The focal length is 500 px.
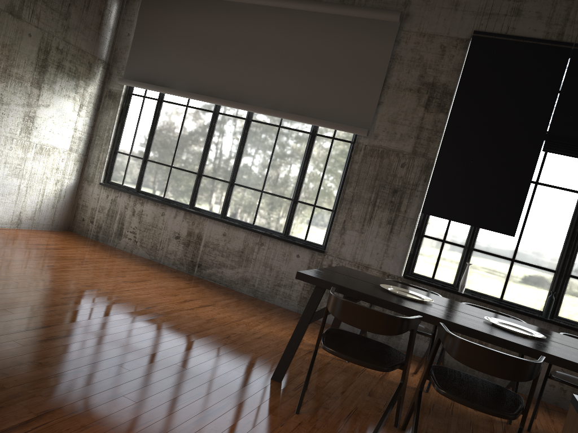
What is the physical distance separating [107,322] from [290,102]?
4284 mm

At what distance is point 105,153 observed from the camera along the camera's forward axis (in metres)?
8.76

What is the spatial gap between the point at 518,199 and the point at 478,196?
0.48 metres

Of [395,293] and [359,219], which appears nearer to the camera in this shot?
[395,293]

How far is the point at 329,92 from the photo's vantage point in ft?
24.0

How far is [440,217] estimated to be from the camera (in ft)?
22.2

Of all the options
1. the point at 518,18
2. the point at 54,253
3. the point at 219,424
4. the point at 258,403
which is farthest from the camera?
the point at 54,253

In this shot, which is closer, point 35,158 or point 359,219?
point 359,219

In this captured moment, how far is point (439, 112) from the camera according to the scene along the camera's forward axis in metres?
6.79

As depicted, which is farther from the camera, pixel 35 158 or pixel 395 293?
pixel 35 158

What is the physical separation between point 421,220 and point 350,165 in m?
1.27

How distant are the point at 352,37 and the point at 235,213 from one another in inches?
124

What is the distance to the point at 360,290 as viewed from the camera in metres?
4.32

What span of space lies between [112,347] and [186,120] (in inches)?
196

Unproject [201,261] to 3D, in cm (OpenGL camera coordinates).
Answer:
(-141, -47, -801)

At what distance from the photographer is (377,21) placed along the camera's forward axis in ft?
23.2

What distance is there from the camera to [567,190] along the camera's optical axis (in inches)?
248

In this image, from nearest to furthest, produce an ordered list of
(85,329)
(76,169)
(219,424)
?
1. (219,424)
2. (85,329)
3. (76,169)

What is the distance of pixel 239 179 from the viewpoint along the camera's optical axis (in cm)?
794

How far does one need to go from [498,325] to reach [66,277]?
476 centimetres

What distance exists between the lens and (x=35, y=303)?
4.79 m

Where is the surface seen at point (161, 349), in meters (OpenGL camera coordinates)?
(-1.14, -1.05, -4.49)

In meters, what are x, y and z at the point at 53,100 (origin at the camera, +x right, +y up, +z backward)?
(-3.72, 2.09, -7.90)
